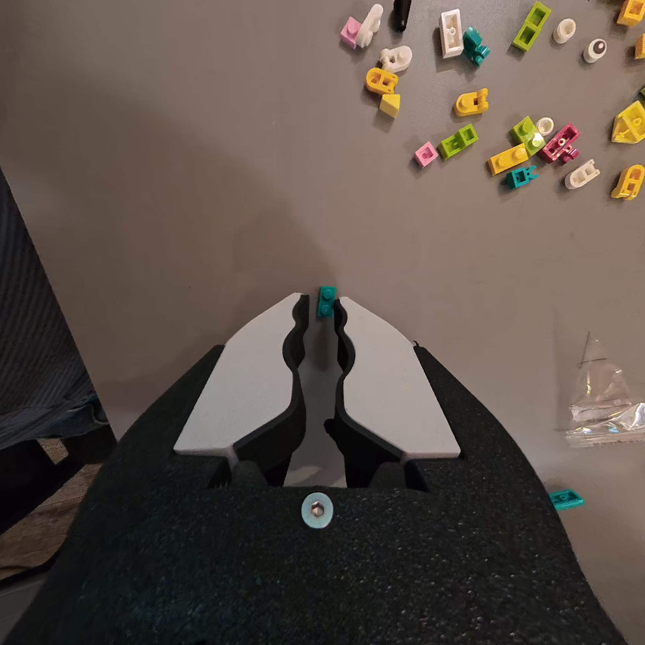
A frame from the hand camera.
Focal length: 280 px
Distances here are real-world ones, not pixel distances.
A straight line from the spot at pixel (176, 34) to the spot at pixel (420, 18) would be 11.4 cm long.
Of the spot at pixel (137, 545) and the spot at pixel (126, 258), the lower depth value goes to the spot at pixel (137, 545).
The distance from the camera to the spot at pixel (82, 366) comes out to 19.1 cm.
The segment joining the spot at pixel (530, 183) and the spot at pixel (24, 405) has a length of 32.1 cm.
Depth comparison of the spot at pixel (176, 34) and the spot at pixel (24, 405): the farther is the spot at pixel (24, 405).
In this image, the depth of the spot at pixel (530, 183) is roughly 13.6 cm.
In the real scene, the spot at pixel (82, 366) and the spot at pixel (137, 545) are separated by 20.1 cm, point to point.
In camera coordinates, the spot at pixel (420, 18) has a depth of 12.6 cm.
